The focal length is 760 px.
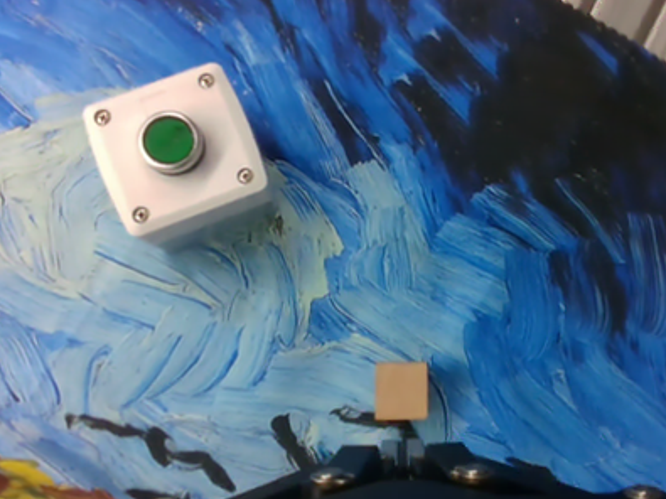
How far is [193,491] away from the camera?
0.431m

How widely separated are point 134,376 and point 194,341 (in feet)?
0.122

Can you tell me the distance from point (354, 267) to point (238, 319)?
0.237ft

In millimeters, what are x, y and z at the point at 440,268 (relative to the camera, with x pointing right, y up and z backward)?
(63, -11, -443)

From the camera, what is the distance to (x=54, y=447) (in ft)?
1.423

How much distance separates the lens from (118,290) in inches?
17.47

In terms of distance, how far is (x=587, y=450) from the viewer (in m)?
0.430

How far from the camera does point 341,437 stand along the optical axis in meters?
0.433

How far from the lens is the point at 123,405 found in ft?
1.432

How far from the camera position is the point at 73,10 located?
46.4 centimetres

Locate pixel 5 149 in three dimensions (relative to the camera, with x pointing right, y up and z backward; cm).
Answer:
(-18.3, 5.7, -45.4)

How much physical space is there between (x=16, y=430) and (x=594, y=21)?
1.348 feet

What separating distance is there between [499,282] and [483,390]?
2.50 inches

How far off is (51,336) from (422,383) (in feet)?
0.677

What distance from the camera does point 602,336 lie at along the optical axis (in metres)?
0.437

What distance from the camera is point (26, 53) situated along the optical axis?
46.1cm

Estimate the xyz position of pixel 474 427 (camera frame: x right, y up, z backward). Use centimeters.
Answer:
(8.1, -10.2, -43.2)

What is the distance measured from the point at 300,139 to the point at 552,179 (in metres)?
0.153
